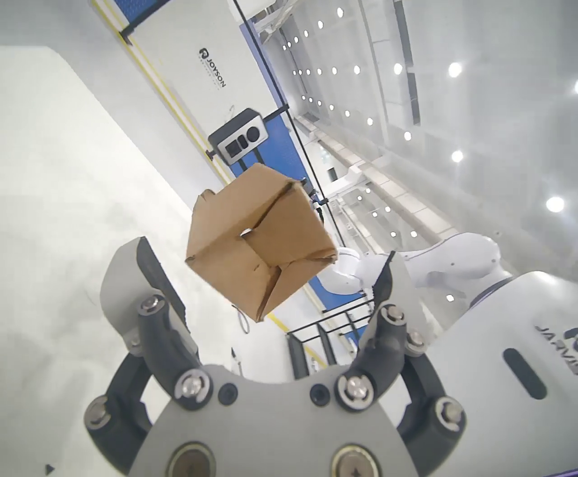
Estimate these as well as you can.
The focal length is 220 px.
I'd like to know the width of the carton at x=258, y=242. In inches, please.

The real-world width of the carton at x=258, y=242 is close to 3.4 in.

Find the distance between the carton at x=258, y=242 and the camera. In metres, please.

Along the camera's viewing axis, the carton at x=258, y=242 is 0.153 m out.

